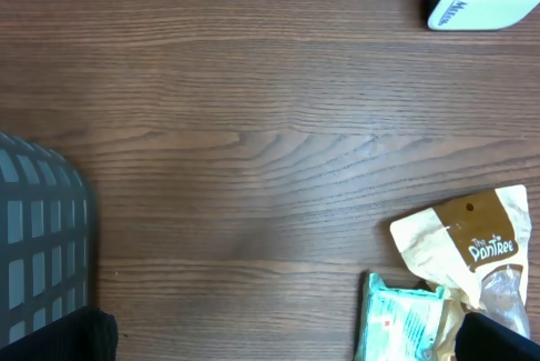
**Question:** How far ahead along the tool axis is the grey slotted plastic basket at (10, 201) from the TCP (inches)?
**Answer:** 4.1 in from the fingertips.

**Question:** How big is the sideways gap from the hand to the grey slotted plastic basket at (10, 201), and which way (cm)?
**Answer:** About 14.8 cm left.

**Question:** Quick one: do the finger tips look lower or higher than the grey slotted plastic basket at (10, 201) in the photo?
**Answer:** The finger tips are lower in the photo.

